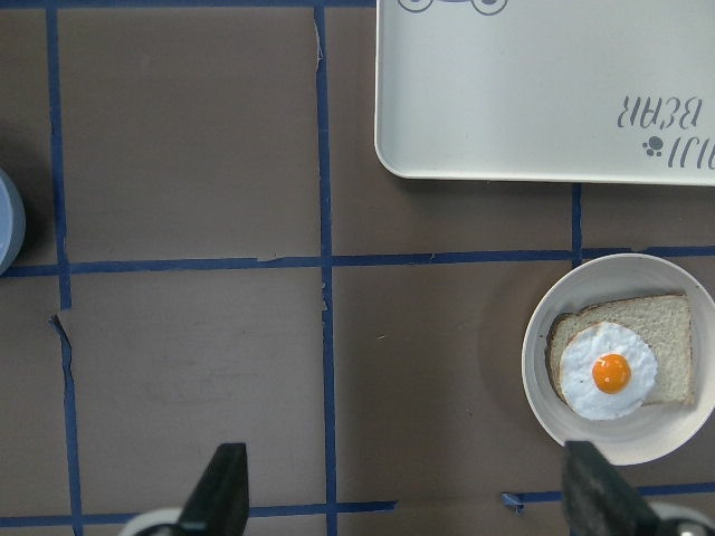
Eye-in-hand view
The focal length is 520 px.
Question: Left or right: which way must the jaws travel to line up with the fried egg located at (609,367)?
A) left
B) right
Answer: B

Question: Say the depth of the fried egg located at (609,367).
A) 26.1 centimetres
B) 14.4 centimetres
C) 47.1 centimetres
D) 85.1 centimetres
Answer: C

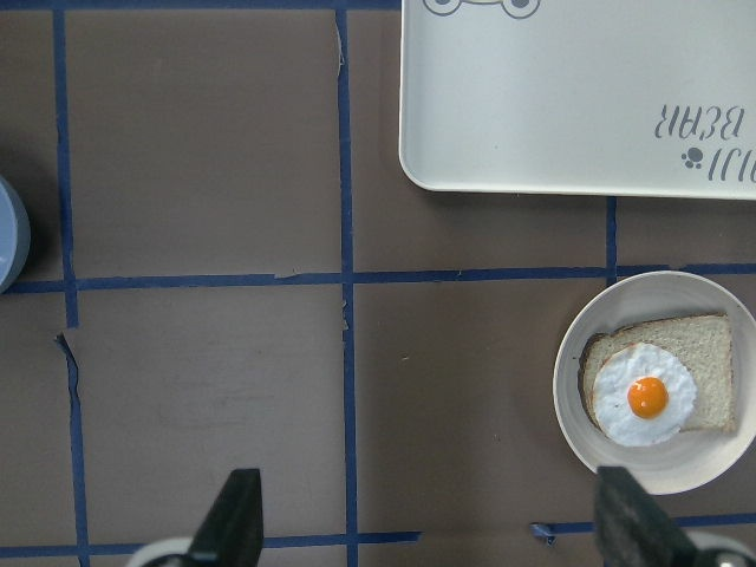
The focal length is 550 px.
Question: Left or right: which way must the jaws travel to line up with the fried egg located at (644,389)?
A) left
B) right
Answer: B

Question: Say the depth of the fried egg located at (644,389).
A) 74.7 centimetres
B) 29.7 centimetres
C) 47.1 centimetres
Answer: C

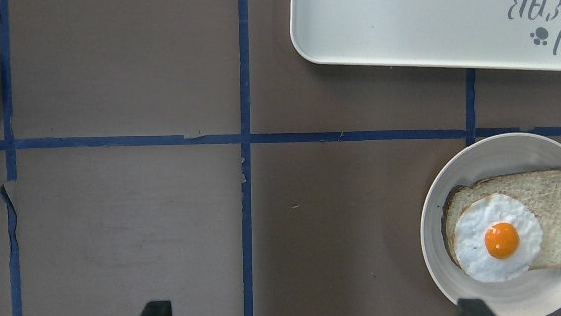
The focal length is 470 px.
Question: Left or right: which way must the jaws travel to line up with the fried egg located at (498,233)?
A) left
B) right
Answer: B

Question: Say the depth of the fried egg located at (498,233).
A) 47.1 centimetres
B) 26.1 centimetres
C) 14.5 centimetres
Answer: A

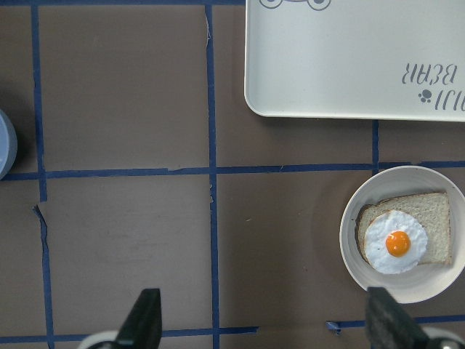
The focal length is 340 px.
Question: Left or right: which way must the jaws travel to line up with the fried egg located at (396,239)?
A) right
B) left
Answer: A

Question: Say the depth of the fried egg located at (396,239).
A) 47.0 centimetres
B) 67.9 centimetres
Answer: A

